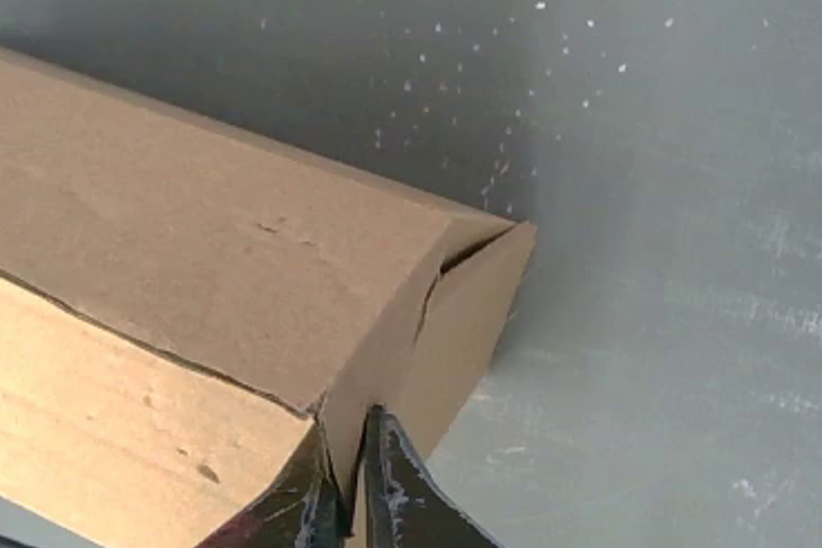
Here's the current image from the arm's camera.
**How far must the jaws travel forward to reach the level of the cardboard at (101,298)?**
Around 1.7 cm to go.

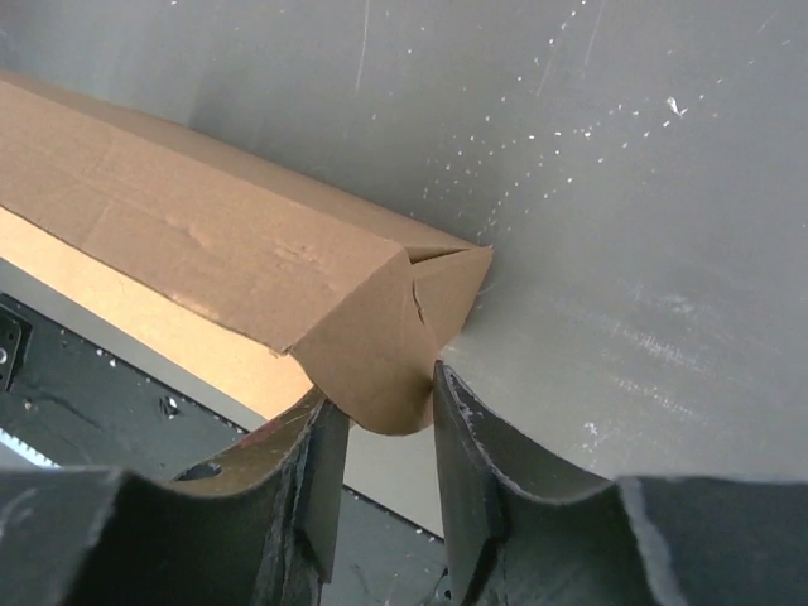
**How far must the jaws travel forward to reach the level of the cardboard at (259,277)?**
Around 0.7 cm to go.

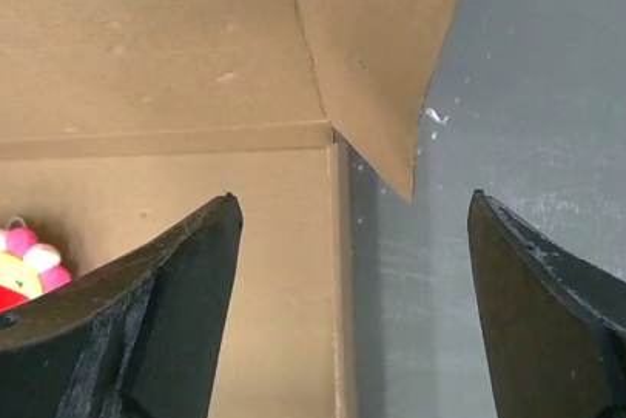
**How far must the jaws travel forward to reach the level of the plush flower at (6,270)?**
Around 6.3 cm to go.

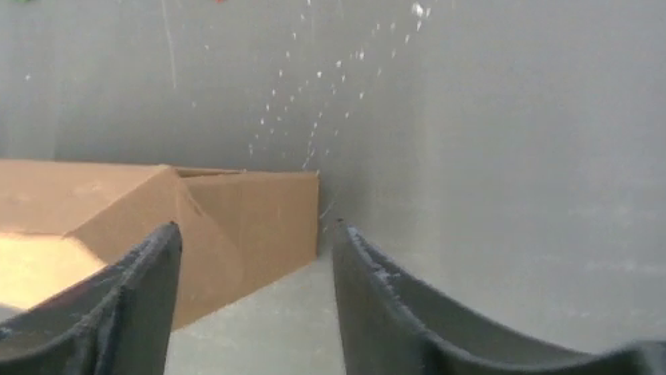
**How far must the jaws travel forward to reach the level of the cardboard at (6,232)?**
Around 1.6 cm to go.

